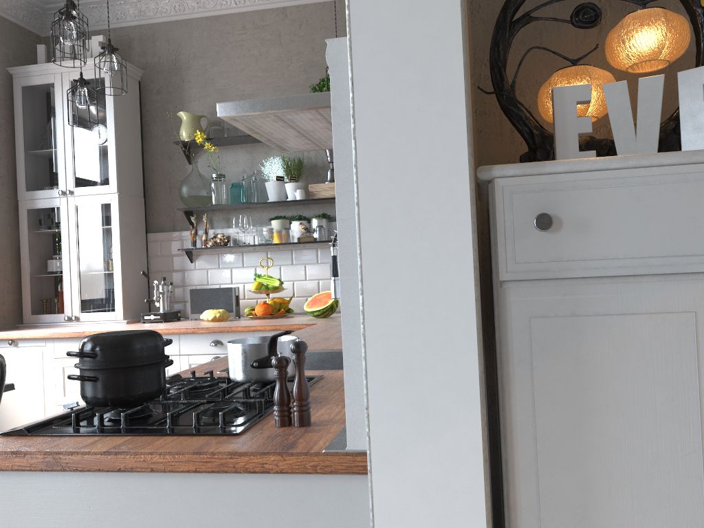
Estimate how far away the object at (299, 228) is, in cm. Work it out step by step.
Opposite edges: (297, 214), (297, 241)
Actual span ≈ 19.5 cm
Apparent span = 241 - 214 = 27 px
Focal length ≈ 610 px
Depth = focal length · actual span / apparent span = 610 · 19.5 / 27 = 440.6 cm
